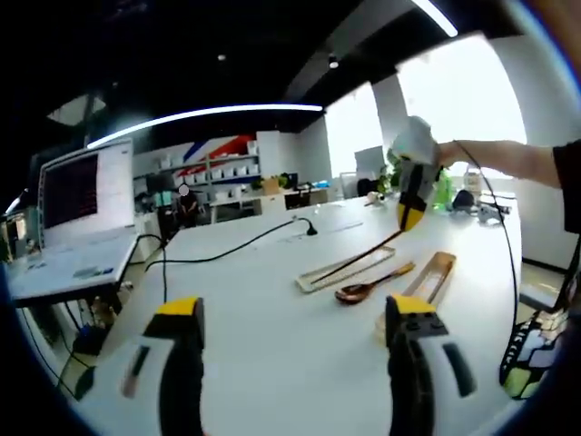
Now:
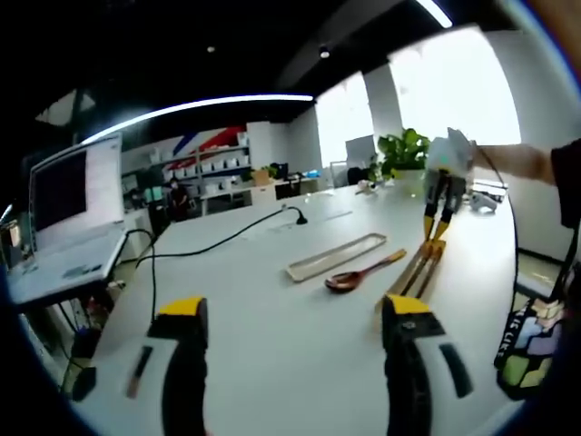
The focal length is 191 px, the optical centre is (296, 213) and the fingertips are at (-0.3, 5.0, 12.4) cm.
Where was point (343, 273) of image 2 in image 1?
[353, 285]
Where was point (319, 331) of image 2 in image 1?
[327, 341]
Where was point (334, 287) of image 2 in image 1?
[343, 299]
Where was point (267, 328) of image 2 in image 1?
[275, 336]
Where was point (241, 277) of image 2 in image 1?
[251, 286]
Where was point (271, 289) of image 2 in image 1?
[281, 298]
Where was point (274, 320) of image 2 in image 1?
[283, 329]
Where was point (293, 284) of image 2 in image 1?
[303, 295]
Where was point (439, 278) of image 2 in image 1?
[447, 290]
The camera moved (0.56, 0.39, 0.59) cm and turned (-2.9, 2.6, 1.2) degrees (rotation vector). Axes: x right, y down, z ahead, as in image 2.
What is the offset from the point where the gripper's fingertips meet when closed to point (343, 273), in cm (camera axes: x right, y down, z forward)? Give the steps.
In image 1: (353, 285)
Lens distortion: small
Corrected for the turn = (353, 285) rotated by (2.9, -2.6, -1.2) degrees = (344, 272)
Shift in x = 344 - 343 = 1 px, too small to triangulate
Estimated depth ≈ 27.6 cm
Right of the camera ≈ 7.2 cm
Down from the camera ≈ 9.2 cm
From the fingertips = (right, down, depth) - fingertips = (7.2, 9.2, 27.6) - (-0.3, 5.0, 12.4) = (7.5, 4.2, 15.2) cm
Would the fingertips close on that exact spot? no
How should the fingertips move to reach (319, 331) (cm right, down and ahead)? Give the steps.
In image 1: (327, 341)
Lens distortion: too large to triangulate
Estimated depth ≈ 18.4 cm
Right of the camera ≈ 2.5 cm
Down from the camera ≈ 13.3 cm
From the fingertips = (right, down, depth) - fingertips = (2.5, 13.3, 18.4) - (-0.3, 5.0, 12.4) = (2.8, 8.3, 6.0) cm
Would the fingertips close on that exact spot? no
